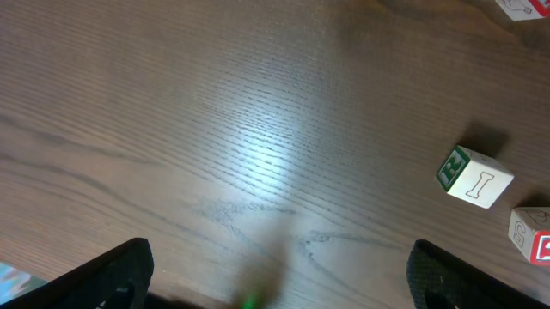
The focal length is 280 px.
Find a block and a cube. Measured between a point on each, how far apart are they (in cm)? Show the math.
Block: at (474, 178), depth ≈ 18.9 cm
Cube: at (529, 219), depth ≈ 20.6 cm
Gap across the image ≈ 6.3 cm
Depth gap = 20.6 − 18.9 = 1.7 cm
Distance = √(gap across the image² + depth gap²) = √(6.3² + 1.7²) = 6.5 cm
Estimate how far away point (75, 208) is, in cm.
33.4
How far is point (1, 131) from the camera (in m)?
0.310
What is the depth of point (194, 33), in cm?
22.2
